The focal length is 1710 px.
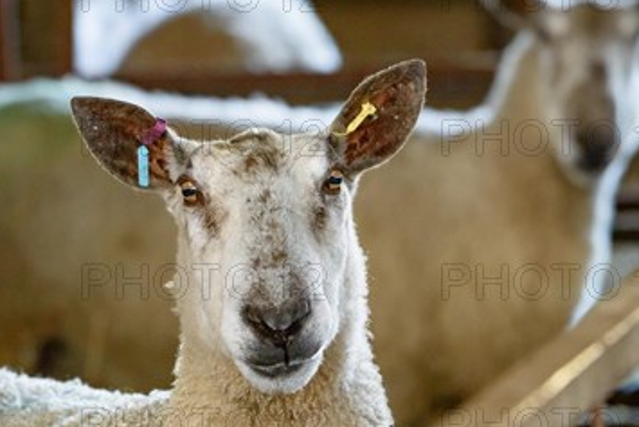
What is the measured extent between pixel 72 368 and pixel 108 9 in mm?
5758

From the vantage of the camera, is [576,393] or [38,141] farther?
[38,141]

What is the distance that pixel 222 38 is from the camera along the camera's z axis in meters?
7.96

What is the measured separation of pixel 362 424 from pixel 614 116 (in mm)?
2959

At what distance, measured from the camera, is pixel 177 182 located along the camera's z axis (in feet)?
10.1

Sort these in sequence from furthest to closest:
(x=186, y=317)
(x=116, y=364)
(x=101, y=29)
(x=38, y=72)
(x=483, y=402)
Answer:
(x=101, y=29), (x=38, y=72), (x=116, y=364), (x=186, y=317), (x=483, y=402)

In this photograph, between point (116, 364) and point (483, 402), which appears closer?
point (483, 402)

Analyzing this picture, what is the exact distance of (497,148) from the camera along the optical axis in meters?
5.84

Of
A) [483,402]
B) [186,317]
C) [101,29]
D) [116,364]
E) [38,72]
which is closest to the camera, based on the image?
[483,402]

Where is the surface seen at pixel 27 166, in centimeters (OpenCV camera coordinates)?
(-99, -16, 576)

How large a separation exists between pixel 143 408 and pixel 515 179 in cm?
287

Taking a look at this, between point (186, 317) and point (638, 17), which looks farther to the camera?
point (638, 17)

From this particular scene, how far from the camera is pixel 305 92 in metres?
6.75

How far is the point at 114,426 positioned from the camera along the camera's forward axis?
3.07 meters

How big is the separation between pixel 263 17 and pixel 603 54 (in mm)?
2667

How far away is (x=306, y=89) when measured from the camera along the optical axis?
6.71m

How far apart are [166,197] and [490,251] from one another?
2.59 m

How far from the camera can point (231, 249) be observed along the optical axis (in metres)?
2.86

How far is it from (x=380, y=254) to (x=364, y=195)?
208mm

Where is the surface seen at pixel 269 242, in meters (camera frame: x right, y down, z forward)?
(-0.08, 0.05, 2.82)

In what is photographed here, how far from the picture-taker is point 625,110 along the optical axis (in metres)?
5.73

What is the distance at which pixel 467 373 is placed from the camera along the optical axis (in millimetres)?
5467

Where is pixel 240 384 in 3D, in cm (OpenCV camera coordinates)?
(-14, 29, 291)
